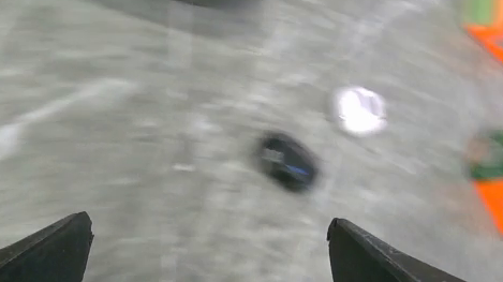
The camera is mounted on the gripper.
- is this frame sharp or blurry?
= It's blurry, with the surface and the things on it all out of focus.
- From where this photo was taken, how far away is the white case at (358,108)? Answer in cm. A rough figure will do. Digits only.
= 40
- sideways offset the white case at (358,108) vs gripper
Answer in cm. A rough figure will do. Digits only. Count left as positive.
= -13
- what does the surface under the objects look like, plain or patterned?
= It's patterned, a mottled grey with paler streaks and patches.
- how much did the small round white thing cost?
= Can't tell from a photo.
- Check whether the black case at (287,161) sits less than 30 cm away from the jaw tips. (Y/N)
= Y
